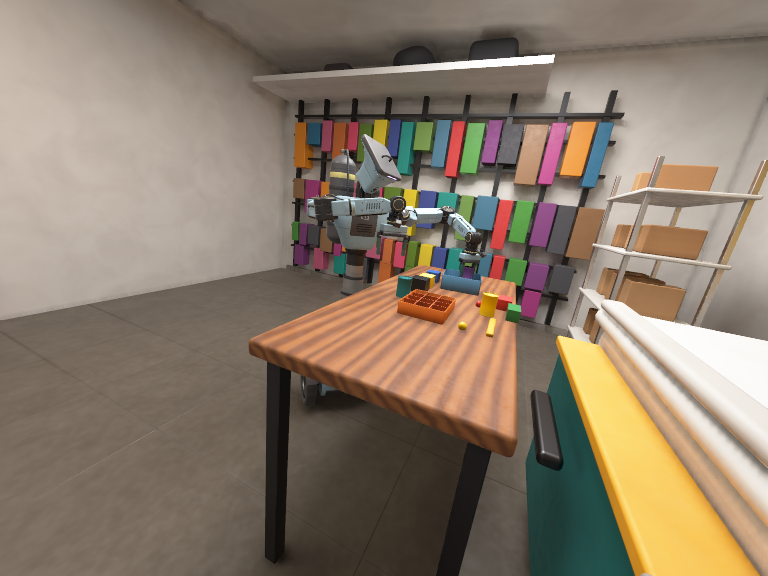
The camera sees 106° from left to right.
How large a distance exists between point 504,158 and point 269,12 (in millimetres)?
2871

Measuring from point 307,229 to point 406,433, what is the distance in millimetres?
3577

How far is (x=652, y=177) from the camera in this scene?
5.555 feet

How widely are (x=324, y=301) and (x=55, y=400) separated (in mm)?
2380

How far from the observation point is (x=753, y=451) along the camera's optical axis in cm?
40.9

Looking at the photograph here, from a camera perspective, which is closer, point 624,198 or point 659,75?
point 624,198

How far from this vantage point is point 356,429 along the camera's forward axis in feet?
5.426

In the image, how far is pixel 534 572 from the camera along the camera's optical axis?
0.859 meters

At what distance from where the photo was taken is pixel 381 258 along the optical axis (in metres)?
4.142

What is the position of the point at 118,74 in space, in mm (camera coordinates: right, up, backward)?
(-2434, 1957, -2657)

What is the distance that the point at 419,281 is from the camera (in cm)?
140.3

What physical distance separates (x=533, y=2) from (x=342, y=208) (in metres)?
2.766

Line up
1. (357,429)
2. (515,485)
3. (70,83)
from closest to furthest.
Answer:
(515,485) → (357,429) → (70,83)

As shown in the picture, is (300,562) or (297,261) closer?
(300,562)

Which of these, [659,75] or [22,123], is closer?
[22,123]

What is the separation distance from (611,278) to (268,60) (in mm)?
4899

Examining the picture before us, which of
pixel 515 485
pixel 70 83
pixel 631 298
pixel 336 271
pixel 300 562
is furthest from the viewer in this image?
pixel 336 271

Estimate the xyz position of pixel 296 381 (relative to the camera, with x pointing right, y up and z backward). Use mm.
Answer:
(-609, -651, -2018)

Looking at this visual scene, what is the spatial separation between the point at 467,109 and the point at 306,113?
2405 mm

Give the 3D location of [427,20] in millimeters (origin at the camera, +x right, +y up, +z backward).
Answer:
(418, 2570, -2785)

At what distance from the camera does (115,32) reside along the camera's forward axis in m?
2.580

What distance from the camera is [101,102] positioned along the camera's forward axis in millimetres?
2594

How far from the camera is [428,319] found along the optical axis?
1.059 metres
